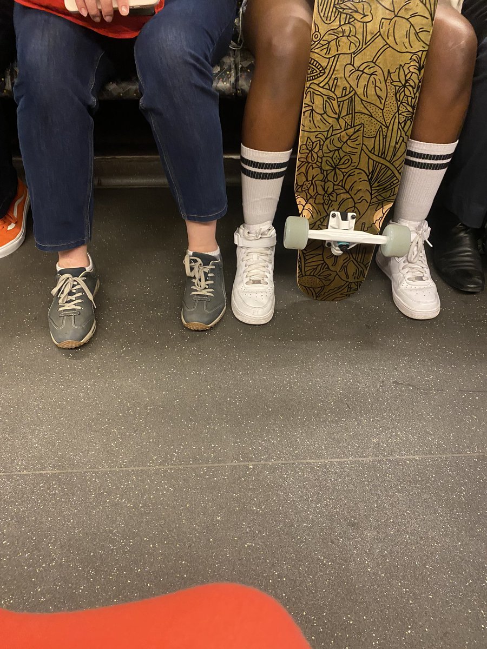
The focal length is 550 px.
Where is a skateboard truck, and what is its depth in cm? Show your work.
Location: (346, 236)
Edge pixels: (285, 230), (409, 240)
Size in the image = √((409 − 285)² + (240 − 230)²) = 124 px
True size ≈ 25.6 cm
Depth = focal length × true size ÷ size in the image = 550 × 25.6 ÷ 124 = 113.5 cm
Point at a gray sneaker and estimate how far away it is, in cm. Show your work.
Location: (73, 308)
Edge pixels: (67, 348), (79, 268)
Size in the image = √((79 − 67)² + (348 − 268)²) = 81 px
True size ≈ 17.0 cm
Depth = focal length × true size ÷ size in the image = 550 × 17.0 ÷ 81 = 115.4 cm
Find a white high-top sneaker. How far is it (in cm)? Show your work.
Location: (254, 273)
Edge pixels: (252, 323), (256, 227)
Size in the image = √((256 − 252)² + (323 − 227)²) = 96 px
True size ≈ 21.4 cm
Depth = focal length × true size ÷ size in the image = 550 × 21.4 ÷ 96 = 122.6 cm
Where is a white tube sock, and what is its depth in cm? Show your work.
Location: (421, 179)
Edge pixels: (405, 220), (435, 144)
Size in the image = √((435 − 405)² + (220 − 144)²) = 82 px
True size ≈ 17.4 cm
Depth = focal length × true size ÷ size in the image = 550 × 17.4 ÷ 82 = 116.7 cm
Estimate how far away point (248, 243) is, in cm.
125.3
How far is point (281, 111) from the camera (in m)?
1.088
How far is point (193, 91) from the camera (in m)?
1.013
